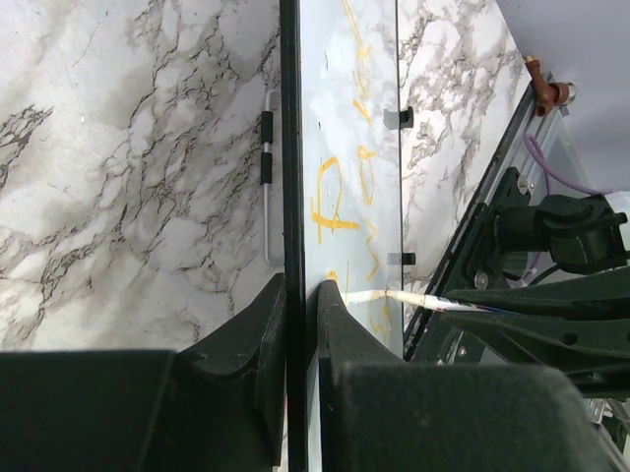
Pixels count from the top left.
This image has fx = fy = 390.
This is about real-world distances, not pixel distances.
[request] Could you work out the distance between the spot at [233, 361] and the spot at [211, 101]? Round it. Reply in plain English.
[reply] 28cm
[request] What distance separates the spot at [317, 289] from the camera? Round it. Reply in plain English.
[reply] 14cm or so.
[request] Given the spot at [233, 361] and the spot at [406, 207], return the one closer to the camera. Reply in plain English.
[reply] That's the spot at [233, 361].
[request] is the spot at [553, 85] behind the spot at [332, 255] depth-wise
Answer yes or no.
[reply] yes
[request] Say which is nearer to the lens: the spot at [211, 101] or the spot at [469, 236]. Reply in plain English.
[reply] The spot at [211, 101] is the nearer one.
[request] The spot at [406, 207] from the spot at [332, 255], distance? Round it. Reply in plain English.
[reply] roughly 30cm
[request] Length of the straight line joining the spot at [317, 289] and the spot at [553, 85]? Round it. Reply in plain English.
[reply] roughly 68cm
